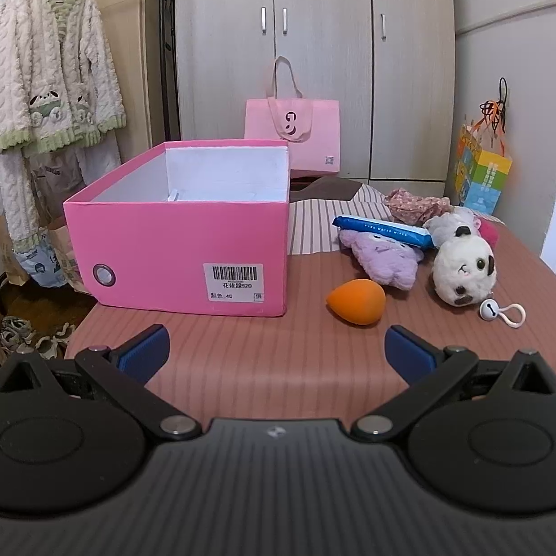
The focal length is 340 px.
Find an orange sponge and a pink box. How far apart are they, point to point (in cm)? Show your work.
Orange sponge: at (356, 301), depth ≈ 27.5 cm
Pink box: at (181, 255), depth ≈ 27.0 cm
Gap across the image ≈ 15.1 cm
Depth gap = 27.5 − 27.0 = 0.5 cm
Distance = √(gap across the image² + depth gap²) = √(15.1² + 0.5²) = 15.1 cm
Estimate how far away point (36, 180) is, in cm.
127.3
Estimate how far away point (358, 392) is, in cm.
22.2
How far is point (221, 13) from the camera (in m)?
0.94
